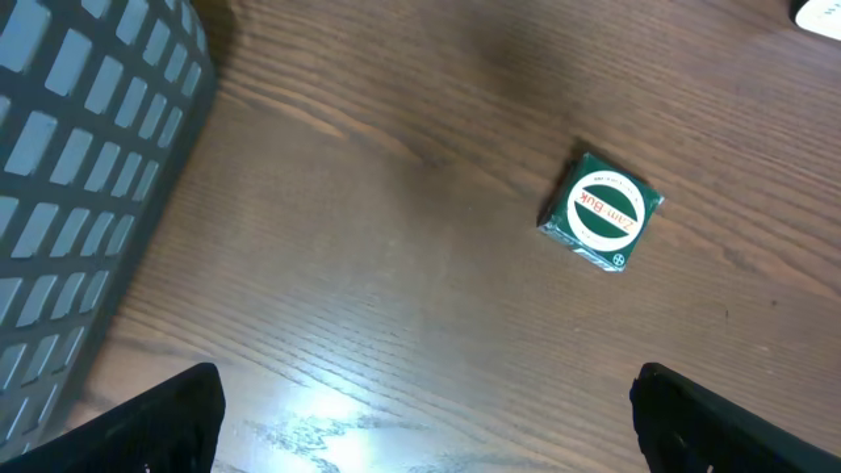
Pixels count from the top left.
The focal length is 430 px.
<question>Tell me the horizontal and vertical moves to align the end effector with the grey plastic basket at (79, 157).</question>
<answer>Left 16.1 centimetres and up 1.9 centimetres</answer>
<question>sideways offset the small dark green square pack at (603, 212) vs gripper</question>
<answer>Right 12.7 centimetres</answer>
<question>Looking down the gripper's axis, how far ahead of the tips is the small dark green square pack at (603, 212)?</question>
<answer>20.5 centimetres</answer>
